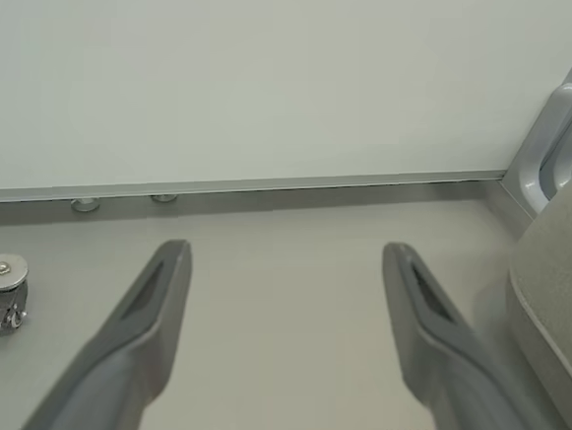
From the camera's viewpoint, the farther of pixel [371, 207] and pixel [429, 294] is pixel [371, 207].
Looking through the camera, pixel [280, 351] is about 55.3 cm away.
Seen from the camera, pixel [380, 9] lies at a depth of 53.0 cm.
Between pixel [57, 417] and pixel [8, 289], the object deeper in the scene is pixel [8, 289].
